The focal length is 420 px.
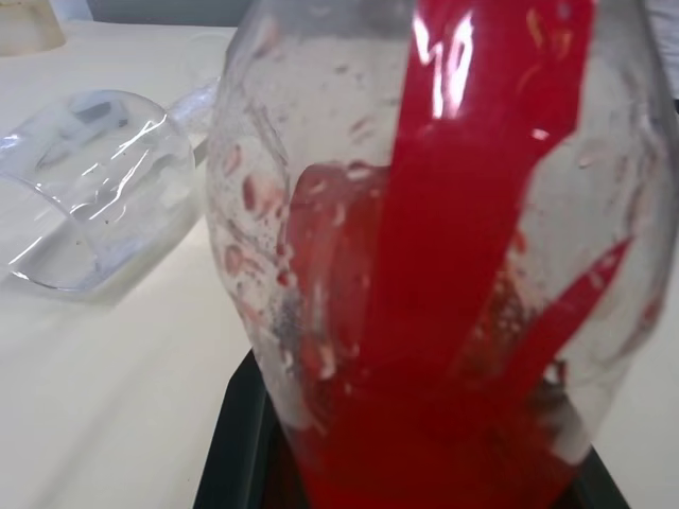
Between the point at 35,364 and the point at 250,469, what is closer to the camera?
the point at 250,469

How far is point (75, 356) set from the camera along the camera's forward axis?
0.525ft

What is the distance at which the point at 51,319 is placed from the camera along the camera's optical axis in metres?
0.17

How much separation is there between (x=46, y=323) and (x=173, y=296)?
52 millimetres

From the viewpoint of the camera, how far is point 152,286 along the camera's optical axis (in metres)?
0.19

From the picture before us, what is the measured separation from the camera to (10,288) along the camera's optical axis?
190 millimetres

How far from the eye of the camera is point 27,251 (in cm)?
20.7

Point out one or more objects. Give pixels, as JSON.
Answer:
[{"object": "red drink", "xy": [446, 319]}]

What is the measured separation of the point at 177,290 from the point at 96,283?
4.0 centimetres

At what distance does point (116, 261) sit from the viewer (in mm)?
179

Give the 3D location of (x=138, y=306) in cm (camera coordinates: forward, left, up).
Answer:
(17.9, 8.6, -2.2)

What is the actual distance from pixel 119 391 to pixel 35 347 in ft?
0.15

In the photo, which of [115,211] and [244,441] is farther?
[115,211]

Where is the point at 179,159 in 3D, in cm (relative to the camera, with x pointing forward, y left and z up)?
(19.9, 7.6, 4.6)

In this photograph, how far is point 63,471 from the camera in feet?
0.42

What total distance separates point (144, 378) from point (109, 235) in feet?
0.20

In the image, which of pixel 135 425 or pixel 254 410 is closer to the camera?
pixel 254 410

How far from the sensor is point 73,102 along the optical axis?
0.18m
